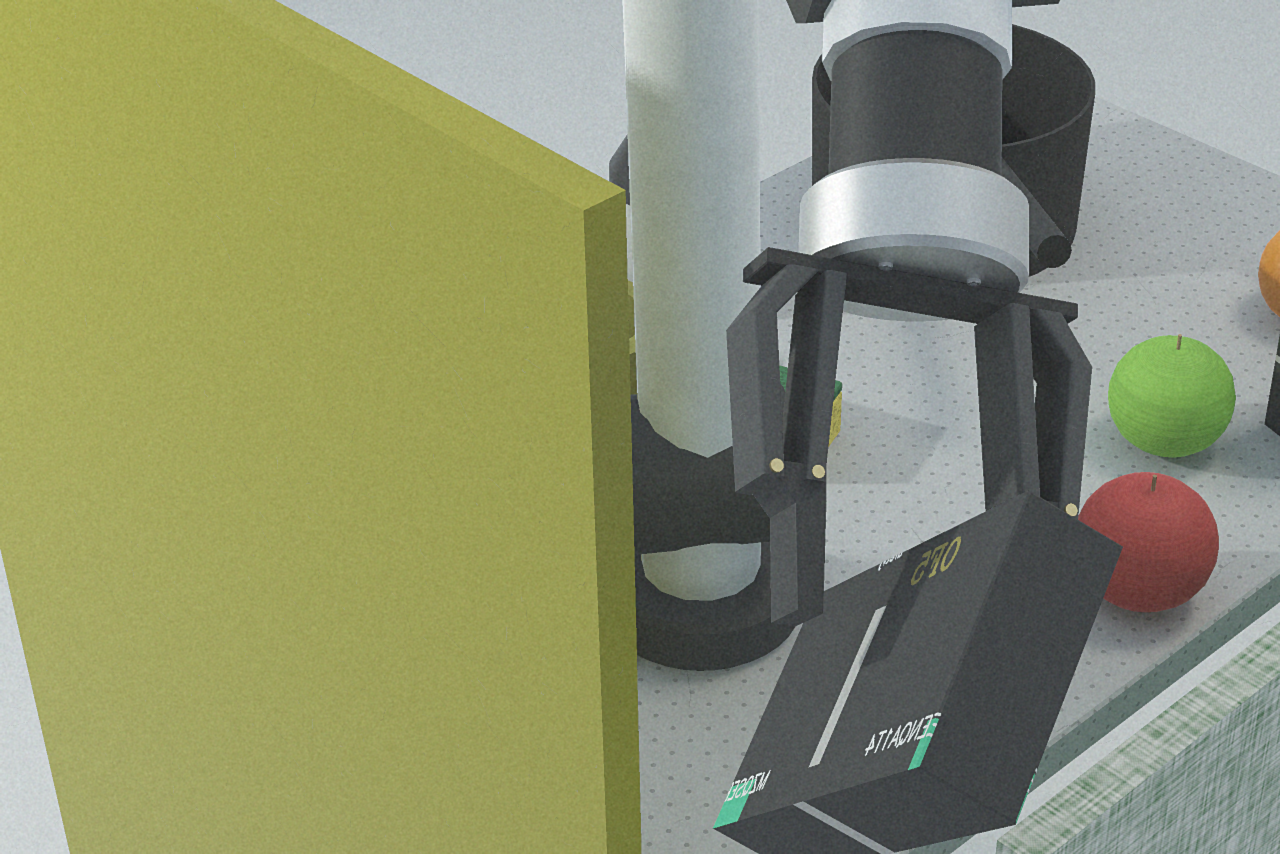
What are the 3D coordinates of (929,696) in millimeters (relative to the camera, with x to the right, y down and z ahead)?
(88, 82, 722)

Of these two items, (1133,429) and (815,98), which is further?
(815,98)

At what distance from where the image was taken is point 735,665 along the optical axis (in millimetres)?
1349

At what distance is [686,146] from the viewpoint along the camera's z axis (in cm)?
120.2

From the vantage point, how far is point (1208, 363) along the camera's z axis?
147.2 centimetres

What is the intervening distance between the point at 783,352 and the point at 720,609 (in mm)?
314

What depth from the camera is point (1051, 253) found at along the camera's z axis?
4.776 feet

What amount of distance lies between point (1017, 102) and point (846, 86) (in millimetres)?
957

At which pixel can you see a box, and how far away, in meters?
[924,690], 0.729 meters

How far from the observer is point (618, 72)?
347.2 centimetres

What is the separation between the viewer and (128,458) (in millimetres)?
1238

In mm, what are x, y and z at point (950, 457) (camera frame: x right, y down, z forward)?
(198, 19, 1512)

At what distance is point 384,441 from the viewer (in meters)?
1.015

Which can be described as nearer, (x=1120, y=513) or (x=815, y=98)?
(x=1120, y=513)

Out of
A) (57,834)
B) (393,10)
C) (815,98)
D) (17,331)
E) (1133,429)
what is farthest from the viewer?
(393,10)

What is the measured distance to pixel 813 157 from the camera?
171.0 centimetres

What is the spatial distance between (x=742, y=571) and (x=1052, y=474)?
52.5 cm

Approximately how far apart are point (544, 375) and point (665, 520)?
411 mm
